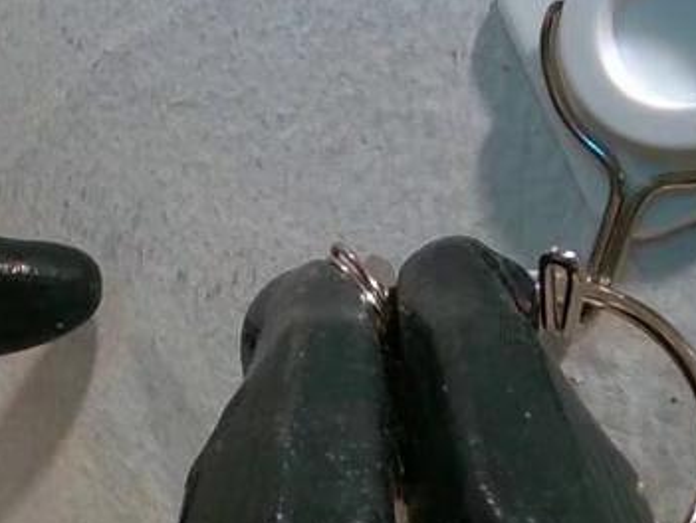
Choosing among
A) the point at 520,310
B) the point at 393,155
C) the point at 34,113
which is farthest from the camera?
the point at 34,113

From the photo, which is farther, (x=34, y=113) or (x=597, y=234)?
(x=34, y=113)

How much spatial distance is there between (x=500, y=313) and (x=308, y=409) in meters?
0.030

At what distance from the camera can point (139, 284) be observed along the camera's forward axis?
0.168 meters

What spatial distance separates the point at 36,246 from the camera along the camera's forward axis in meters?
0.153

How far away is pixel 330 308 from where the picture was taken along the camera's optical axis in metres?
0.085

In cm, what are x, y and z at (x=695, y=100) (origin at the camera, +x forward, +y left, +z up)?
(9.6, -4.1, 1.9)

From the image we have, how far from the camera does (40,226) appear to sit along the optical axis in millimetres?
187

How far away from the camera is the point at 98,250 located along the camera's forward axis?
0.175 metres

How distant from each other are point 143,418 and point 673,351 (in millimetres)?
109

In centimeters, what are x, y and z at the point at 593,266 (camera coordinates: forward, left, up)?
(10.9, -3.3, -0.1)

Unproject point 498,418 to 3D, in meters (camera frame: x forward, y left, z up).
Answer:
(0.066, -0.012, -0.013)

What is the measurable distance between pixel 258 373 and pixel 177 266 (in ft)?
0.309

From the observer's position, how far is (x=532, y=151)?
0.374 ft

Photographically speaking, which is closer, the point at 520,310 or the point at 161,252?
the point at 520,310

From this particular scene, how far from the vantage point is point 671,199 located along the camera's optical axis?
101 millimetres

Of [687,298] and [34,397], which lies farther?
[34,397]

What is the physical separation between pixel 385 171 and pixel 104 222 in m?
0.074

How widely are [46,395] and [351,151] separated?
103mm

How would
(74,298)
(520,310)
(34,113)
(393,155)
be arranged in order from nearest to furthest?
(520,310)
(393,155)
(74,298)
(34,113)

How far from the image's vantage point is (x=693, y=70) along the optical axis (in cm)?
9.6

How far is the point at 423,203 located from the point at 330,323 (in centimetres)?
5.0

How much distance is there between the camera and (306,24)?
0.135m
